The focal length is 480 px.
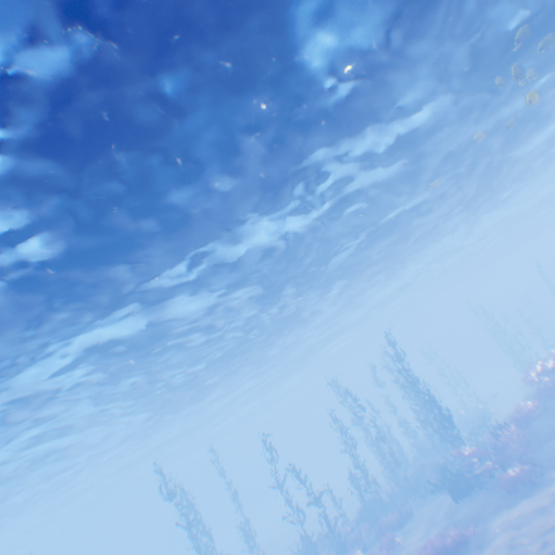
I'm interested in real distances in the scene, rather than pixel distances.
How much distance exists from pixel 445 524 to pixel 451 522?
38 centimetres

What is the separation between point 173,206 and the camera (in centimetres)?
1279

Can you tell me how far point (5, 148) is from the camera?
328 inches

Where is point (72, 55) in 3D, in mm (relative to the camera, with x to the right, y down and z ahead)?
(-3243, -3531, 7345)

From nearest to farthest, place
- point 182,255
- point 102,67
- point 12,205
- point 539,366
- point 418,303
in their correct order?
point 102,67
point 12,205
point 182,255
point 539,366
point 418,303

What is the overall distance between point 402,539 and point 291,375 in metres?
40.5

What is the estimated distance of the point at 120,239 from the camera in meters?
12.9

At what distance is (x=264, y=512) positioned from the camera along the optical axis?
6708 centimetres

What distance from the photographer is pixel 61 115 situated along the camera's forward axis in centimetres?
829

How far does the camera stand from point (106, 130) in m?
9.12

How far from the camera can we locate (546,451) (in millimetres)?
20563

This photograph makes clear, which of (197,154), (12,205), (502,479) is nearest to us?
(12,205)

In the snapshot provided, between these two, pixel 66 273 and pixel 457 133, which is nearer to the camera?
pixel 66 273

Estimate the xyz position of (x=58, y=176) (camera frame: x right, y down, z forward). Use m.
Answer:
(-4.41, -2.08, 9.60)

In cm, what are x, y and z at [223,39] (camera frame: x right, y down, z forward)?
(-101, -444, 852)

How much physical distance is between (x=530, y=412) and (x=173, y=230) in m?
18.8

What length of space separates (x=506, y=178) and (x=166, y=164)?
25812 millimetres

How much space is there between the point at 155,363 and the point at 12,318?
12013 millimetres

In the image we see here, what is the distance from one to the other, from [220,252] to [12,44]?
10.8 metres

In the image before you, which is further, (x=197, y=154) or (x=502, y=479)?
(x=502, y=479)

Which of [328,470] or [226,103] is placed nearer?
[226,103]

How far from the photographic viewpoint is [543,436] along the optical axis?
2136 centimetres

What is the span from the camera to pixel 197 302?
2037 cm
